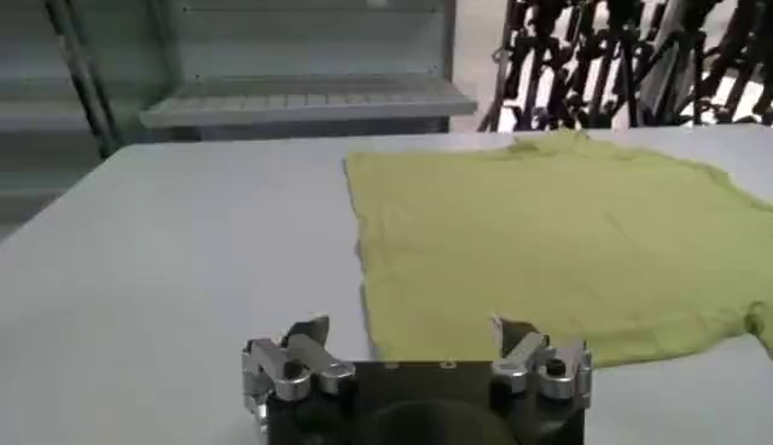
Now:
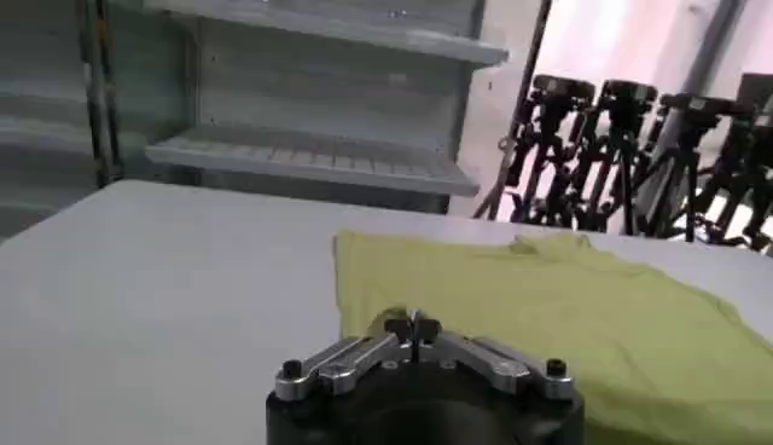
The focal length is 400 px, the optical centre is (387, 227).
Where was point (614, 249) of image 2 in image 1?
[613, 139]
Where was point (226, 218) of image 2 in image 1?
[234, 165]
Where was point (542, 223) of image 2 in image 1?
[545, 130]
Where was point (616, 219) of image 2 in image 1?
[620, 117]
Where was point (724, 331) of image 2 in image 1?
[726, 202]
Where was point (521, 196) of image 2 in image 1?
[521, 107]
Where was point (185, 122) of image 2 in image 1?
[171, 82]
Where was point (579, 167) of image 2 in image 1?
[578, 67]
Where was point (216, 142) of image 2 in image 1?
[207, 97]
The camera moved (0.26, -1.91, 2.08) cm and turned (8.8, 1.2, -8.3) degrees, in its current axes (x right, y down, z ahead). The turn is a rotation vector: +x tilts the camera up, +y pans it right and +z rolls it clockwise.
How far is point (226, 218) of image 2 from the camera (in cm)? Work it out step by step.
Same point in image 1: (234, 165)
Lens distortion: small
Without the rotation = (234, 165) rotated by (-8.8, -1.2, 8.3) degrees = (233, 205)
Parallax in y = 205 - 218 = -13 px
Pixels from centre = 205 - 227 = -22 px
Depth = (focal length * move down - pixels from centre * move ahead) / parallax = (400 * (-1.91) - (-22) * 2.08) / (-13) = (-764 - (-45.76)) / (-13) = -718.24 / (-13) = 55.2 cm
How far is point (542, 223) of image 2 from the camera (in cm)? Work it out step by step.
Same point in image 1: (545, 130)
Lens distortion: small
Without the rotation = (545, 130) rotated by (-8.8, -1.2, 8.3) degrees = (540, 216)
Parallax in y = 216 - 223 = -7 px, too small to triangulate
Depth: about 129.0 cm
